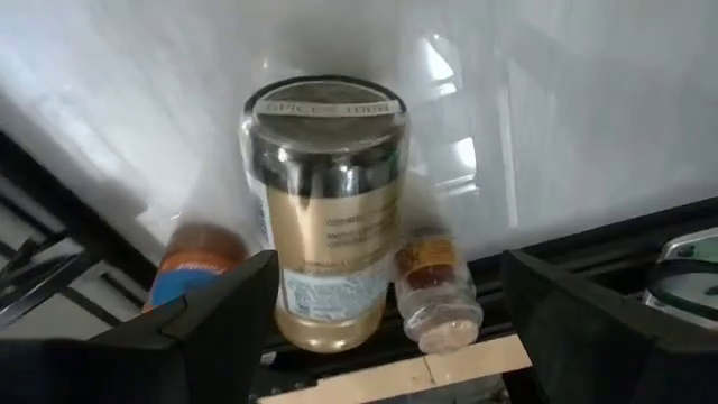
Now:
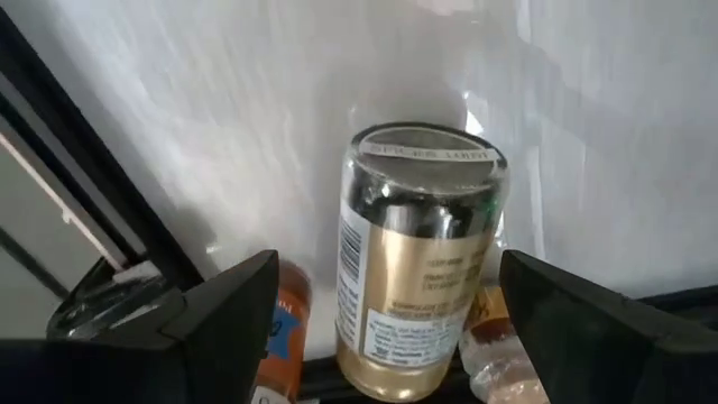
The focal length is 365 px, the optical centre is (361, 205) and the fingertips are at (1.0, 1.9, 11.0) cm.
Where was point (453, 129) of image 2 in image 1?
[360, 80]
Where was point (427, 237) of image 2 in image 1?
[331, 196]
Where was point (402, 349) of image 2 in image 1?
[321, 305]
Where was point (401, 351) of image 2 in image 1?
[321, 307]
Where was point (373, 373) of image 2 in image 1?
[302, 328]
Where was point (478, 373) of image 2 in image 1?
[411, 316]
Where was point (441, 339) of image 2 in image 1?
[358, 292]
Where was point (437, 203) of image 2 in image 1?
[336, 161]
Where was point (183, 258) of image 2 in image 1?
[111, 232]
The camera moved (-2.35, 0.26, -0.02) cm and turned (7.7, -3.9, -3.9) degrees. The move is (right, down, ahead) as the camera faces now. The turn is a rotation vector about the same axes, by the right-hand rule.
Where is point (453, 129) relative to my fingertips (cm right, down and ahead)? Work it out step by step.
In image 1: (360, 80)
Lens distortion: small
With the camera's turn undone = (360, 80) rotated by (-7.7, 3.9, 3.9) degrees = (391, 133)
Parallax in x = 391 - 453 = -62 px
Pixels from centre = 391 - 361 = 30 px
Depth = (focal length * move right - pixels from centre * move ahead) / parallax = (365 * (-2.35) - 30 * (-0.02)) / (-62) = (-857.75 - (-0.6)) / (-62) = -857.15 / (-62) = 13.8 cm
Right of the camera = (x - centre x) * depth / focal length = (453 - 361) * 13.8 / 365 = 3.5 cm
Down from the camera = (y - centre y) * depth / focal length = (129 - 205) * 13.8 / 365 = -2.9 cm
Offset = (right, down, depth) - fingertips = (3.5, -2.9, 13.8) - (1.0, 1.9, 11.0) = (2.5, -4.8, 2.8) cm
Between the fingers? no
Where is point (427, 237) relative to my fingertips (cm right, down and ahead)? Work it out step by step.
In image 1: (331, 196)
Lens distortion: small
With the camera's turn undone = (331, 196) rotated by (-7.7, 3.9, 3.9) degrees = (355, 244)
Parallax in x = 355 - 427 = -72 px
Pixels from centre = 355 - 361 = -6 px
Depth = (focal length * move right - pixels from centre * move ahead) / parallax = (365 * (-2.35) - (-6) * (-0.02)) / (-72) = (-857.75 - 0.12) / (-72) = -857.87 / (-72) = 11.9 cm
Right of the camera = (x - centre x) * depth / focal length = (427 - 361) * 11.9 / 365 = 2.2 cm
Down from the camera = (y - centre y) * depth / focal length = (237 - 205) * 11.9 / 365 = 1.0 cm
Offset = (right, down, depth) - fingertips = (2.2, 1.0, 11.9) - (1.0, 1.9, 11.0) = (1.2, -0.9, 0.9) cm
Between the fingers? maybe
